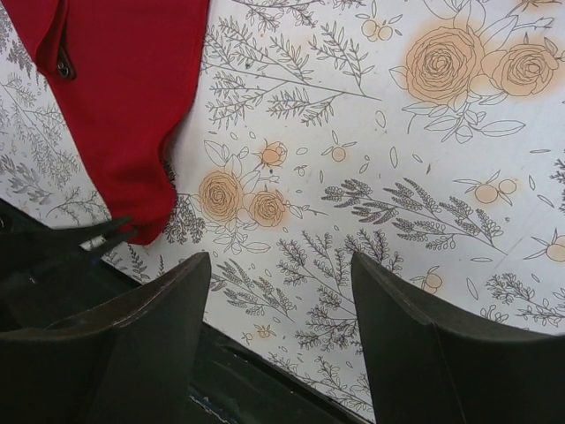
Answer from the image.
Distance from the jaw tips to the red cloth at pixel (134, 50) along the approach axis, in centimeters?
20.1 centimeters.
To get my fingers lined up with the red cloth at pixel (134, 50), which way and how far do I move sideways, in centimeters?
12.0 centimeters left.
